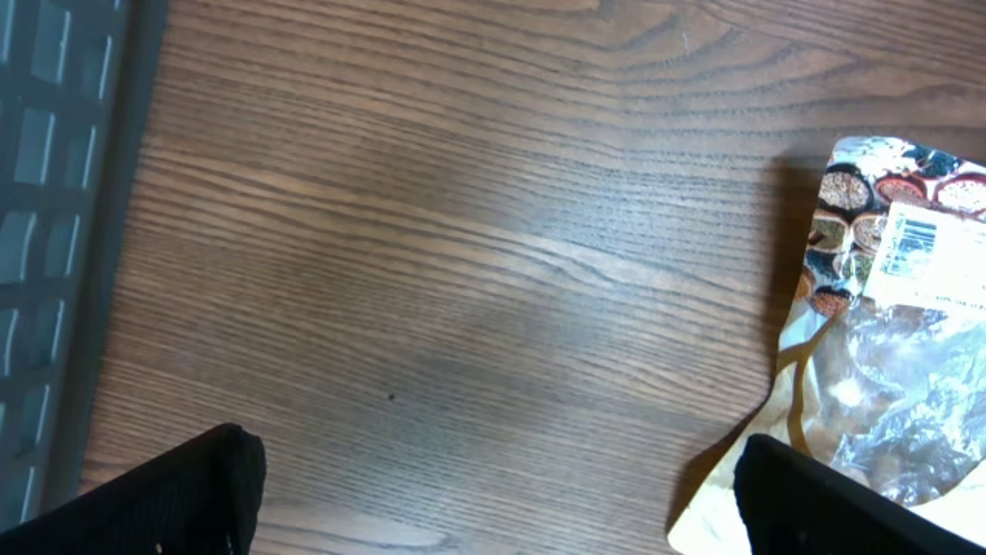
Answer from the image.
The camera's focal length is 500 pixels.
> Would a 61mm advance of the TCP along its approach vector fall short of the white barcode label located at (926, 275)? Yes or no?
Yes
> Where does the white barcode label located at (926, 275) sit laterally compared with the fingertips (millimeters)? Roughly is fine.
The lateral shift required before the jaws line up with the white barcode label located at (926, 275) is 182mm to the right.
